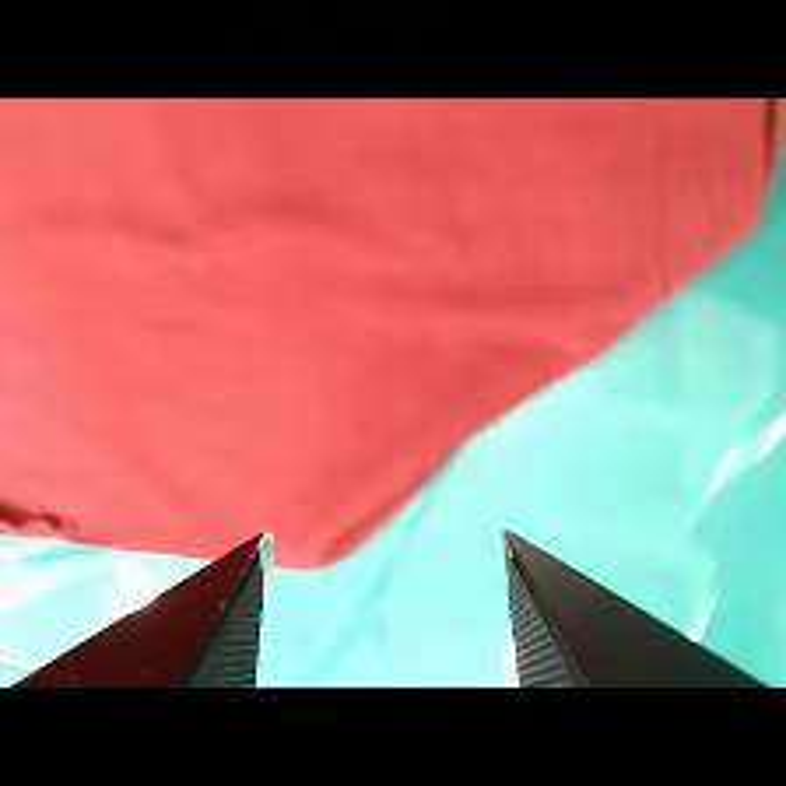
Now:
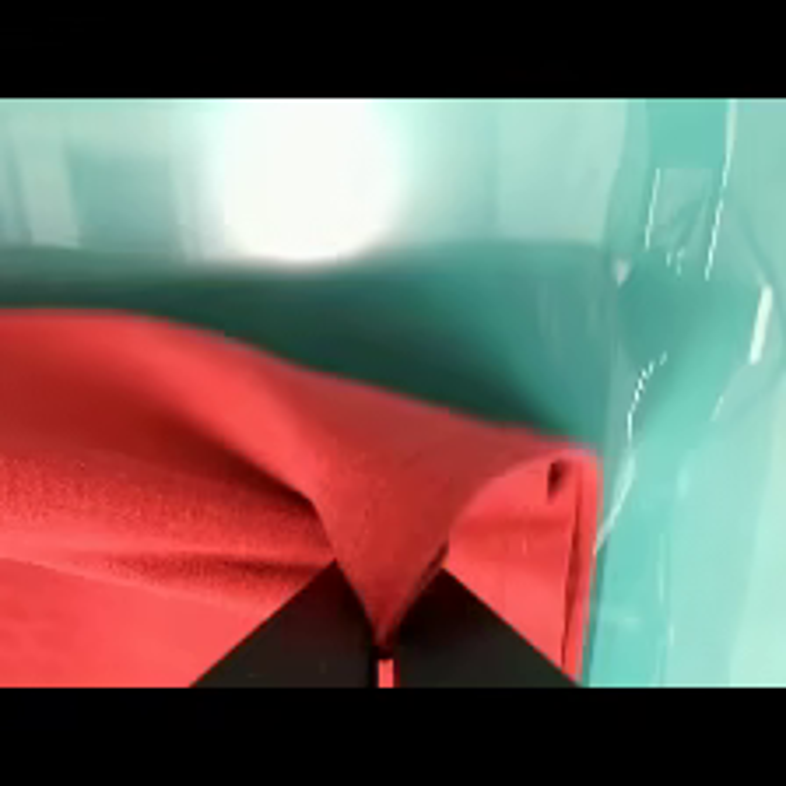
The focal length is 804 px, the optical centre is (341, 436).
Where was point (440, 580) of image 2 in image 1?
on the gripper
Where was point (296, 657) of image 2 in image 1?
on the gripper
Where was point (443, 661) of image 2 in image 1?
on the gripper
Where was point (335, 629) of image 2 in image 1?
on the gripper
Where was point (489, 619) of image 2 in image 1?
on the gripper
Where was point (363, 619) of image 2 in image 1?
on the gripper
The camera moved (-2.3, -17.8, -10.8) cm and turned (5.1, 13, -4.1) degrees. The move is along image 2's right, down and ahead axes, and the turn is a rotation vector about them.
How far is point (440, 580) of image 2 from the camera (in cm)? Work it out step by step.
Match in image 1: it moves with the camera, so can't triangulate
Depth by eye ≈ 14.3 cm
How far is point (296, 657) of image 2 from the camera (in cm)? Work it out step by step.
Match in image 1: it moves with the camera, so can't triangulate
Depth by eye ≈ 11.2 cm
